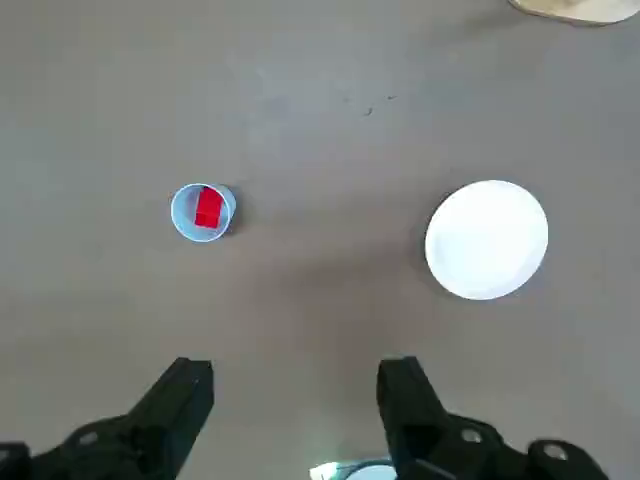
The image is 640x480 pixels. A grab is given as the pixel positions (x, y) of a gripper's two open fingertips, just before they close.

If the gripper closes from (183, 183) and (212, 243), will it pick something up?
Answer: Yes

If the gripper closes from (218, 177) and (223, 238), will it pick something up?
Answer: Yes

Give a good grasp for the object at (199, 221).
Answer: [[193, 180], [227, 234]]

